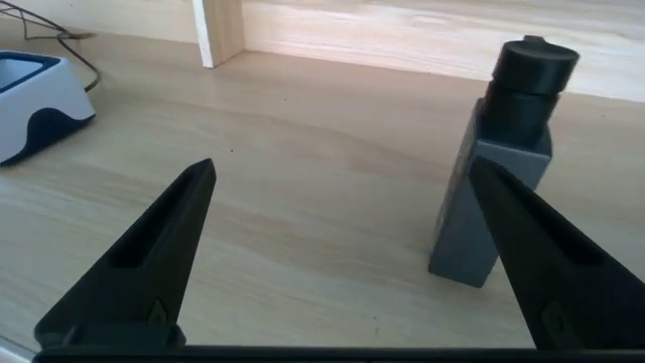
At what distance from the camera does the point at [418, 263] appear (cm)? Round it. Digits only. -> 22
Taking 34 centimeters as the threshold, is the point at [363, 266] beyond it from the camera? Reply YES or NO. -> NO
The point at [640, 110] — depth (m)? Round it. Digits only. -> 0.41
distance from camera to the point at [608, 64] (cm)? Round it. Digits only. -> 41
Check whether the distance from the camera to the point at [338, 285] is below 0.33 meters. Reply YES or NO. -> YES
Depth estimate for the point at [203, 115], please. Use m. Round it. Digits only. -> 0.38
